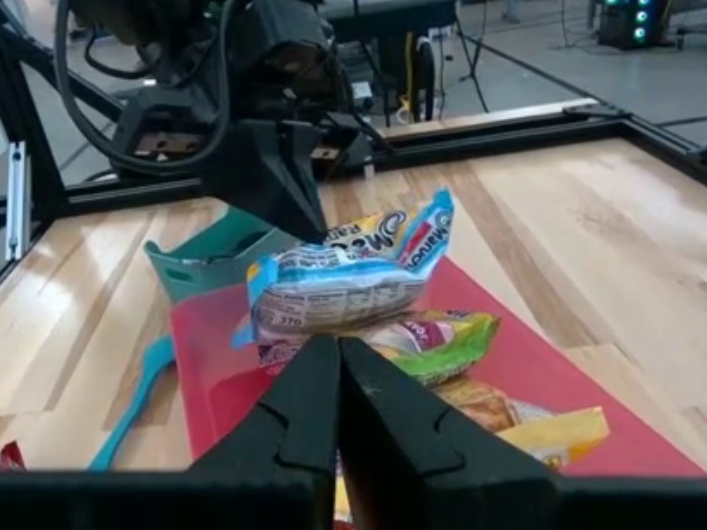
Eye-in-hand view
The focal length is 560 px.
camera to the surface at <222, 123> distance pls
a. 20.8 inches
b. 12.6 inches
b
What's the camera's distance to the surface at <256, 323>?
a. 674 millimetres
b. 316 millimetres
b
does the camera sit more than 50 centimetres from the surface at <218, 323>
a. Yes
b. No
b
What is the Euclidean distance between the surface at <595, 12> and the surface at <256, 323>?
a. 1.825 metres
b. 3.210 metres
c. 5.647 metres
c
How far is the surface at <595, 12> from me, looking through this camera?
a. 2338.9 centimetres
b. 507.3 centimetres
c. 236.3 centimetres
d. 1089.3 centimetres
b
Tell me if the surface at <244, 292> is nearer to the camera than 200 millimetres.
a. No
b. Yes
a
